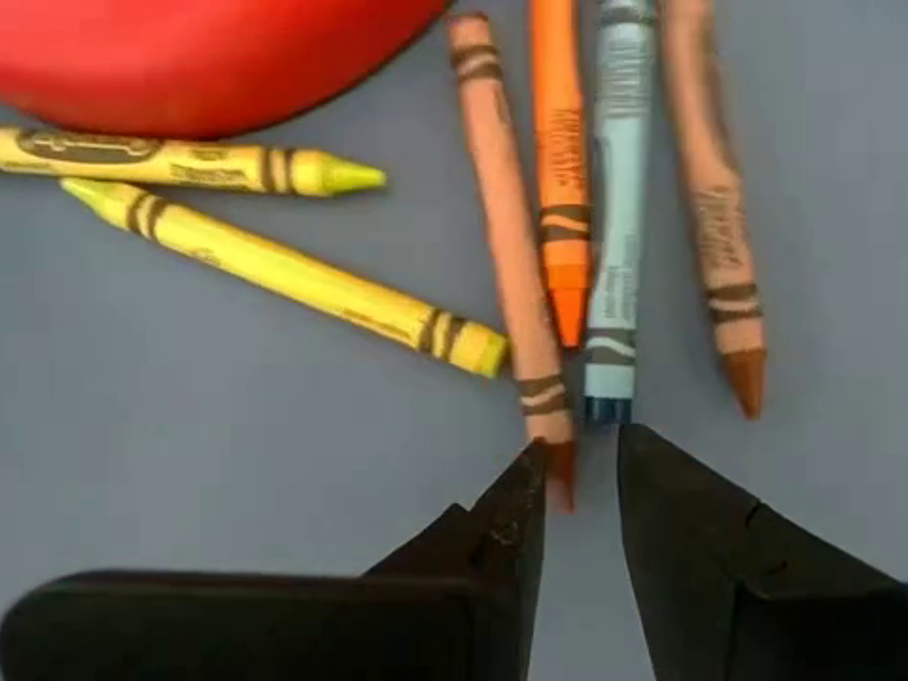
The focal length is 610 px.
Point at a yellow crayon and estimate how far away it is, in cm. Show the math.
Pixel: (430, 330)
Endpoints: (60, 182), (501, 358)
Span in the image = √((501 − 60)² + (358 − 182)²) = 475 px
True span ≈ 9.2 cm
Distance = focal length × true span ÷ span in the image = 610 × 9.2 ÷ 475 = 11.8 cm
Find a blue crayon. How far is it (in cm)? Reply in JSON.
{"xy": [627, 48], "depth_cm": 10.8}
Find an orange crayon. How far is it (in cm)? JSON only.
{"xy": [564, 218], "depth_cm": 10.8}
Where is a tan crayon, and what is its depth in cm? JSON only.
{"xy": [475, 55], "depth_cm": 11.1}
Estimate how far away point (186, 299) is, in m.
0.119
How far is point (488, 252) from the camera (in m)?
0.114
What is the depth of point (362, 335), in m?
0.116
